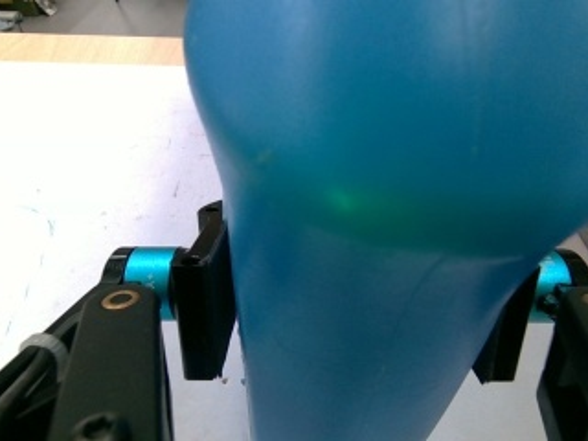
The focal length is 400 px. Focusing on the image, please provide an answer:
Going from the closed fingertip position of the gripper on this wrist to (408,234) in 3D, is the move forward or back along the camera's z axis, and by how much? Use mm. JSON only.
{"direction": "back", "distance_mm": 66}

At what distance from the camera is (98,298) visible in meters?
0.072

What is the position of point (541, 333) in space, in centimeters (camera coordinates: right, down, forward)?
(12.8, 5.8, 20.3)

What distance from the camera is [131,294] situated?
0.242ft

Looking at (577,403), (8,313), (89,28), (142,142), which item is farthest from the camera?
(89,28)

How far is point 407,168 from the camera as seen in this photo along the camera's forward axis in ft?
0.147

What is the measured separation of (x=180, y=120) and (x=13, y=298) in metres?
0.177

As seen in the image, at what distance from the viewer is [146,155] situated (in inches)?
11.31

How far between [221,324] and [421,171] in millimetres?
63

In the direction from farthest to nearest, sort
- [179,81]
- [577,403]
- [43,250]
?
[179,81] → [43,250] → [577,403]

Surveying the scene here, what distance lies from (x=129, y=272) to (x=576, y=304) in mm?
87

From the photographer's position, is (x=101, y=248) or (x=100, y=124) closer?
(x=101, y=248)

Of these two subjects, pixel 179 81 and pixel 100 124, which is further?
pixel 179 81

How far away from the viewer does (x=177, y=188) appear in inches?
10.38

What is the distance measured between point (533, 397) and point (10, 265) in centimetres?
26.9

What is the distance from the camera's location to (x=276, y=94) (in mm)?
47

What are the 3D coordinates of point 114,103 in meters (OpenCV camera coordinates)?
(-0.149, -0.097, 0.334)

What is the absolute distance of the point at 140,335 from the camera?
0.063m

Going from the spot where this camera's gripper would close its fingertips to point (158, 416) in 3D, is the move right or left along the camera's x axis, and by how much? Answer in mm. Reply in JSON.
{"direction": "left", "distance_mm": 28}

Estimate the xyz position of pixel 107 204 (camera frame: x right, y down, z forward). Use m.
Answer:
(-0.116, -0.010, 0.250)

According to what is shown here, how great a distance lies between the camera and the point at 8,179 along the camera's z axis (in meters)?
0.262

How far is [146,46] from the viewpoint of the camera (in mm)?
465

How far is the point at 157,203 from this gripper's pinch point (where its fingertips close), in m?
0.172

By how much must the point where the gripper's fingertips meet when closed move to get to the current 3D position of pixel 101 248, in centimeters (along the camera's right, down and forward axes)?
(-11.9, 0.9, 11.2)

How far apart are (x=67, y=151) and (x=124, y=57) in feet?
0.675

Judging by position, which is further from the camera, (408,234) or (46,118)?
(46,118)
